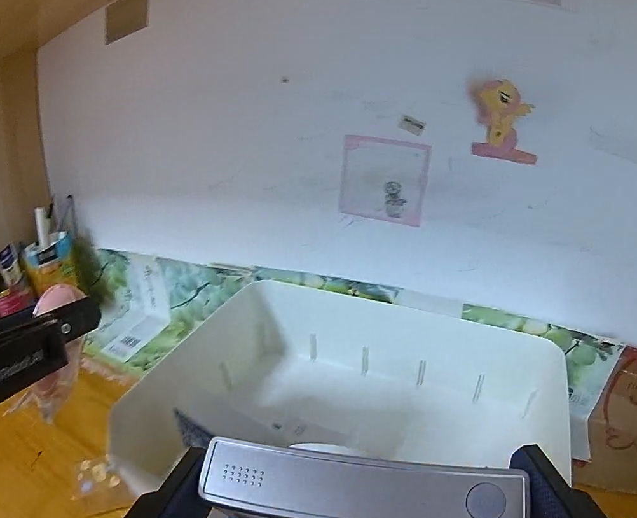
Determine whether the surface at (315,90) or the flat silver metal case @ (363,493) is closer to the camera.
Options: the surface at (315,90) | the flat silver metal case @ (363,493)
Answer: the flat silver metal case @ (363,493)
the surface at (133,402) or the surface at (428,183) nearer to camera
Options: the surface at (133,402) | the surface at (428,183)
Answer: the surface at (133,402)
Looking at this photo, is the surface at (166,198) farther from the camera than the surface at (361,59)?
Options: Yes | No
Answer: Yes
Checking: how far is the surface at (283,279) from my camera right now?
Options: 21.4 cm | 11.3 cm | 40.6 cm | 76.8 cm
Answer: 40.6 cm
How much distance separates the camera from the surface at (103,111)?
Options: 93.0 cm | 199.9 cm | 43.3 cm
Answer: 43.3 cm
